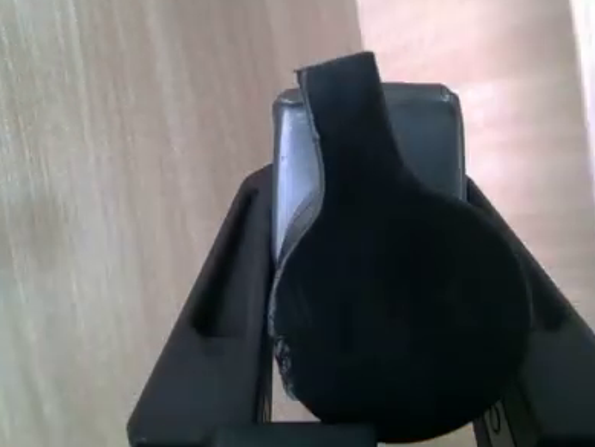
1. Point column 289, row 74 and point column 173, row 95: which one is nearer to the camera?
point column 173, row 95
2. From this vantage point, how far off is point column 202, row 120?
roughly 14 inches
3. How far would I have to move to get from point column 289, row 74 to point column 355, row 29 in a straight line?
roughly 4 inches
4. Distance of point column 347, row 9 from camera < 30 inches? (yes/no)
yes
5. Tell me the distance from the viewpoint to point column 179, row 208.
roughly 14 inches
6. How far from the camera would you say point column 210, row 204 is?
roughly 14 inches
